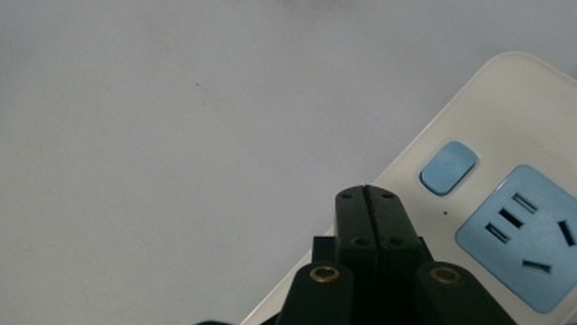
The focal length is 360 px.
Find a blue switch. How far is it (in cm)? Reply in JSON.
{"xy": [449, 165], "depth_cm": 11.9}
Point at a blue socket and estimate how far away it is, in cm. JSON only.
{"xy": [536, 235], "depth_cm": 10.9}
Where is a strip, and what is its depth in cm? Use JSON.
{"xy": [574, 145], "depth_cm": 11.3}
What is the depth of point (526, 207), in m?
0.111
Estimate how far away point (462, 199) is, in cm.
11.7
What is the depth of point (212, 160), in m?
0.172
